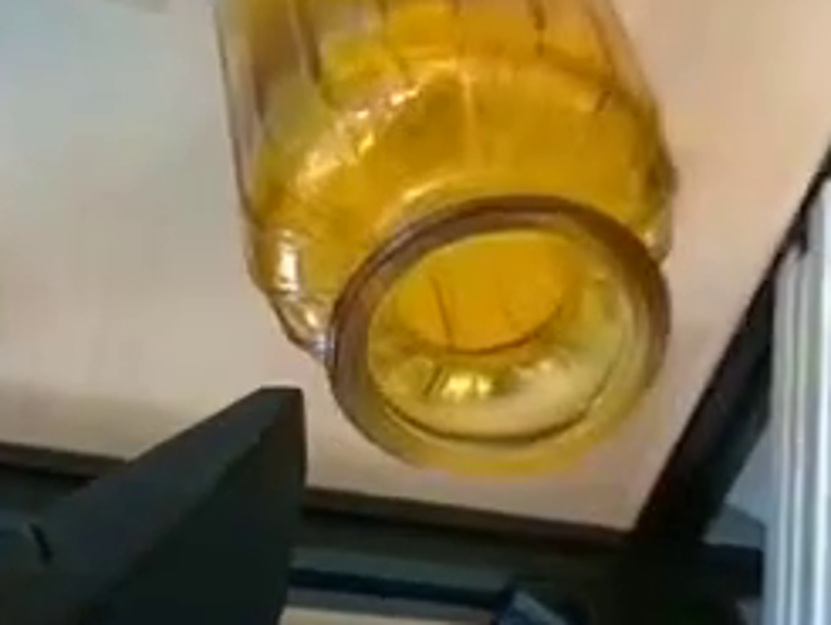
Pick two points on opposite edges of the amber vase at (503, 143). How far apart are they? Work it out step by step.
Actual span ≈ 5.1 cm
Edge pixels: (240, 179), (658, 123)
Span in pixels = √((658 - 240)² + (179 - 123)²) = 422 px
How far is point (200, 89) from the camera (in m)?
0.208
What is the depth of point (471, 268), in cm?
11.6
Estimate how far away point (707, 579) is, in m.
0.276
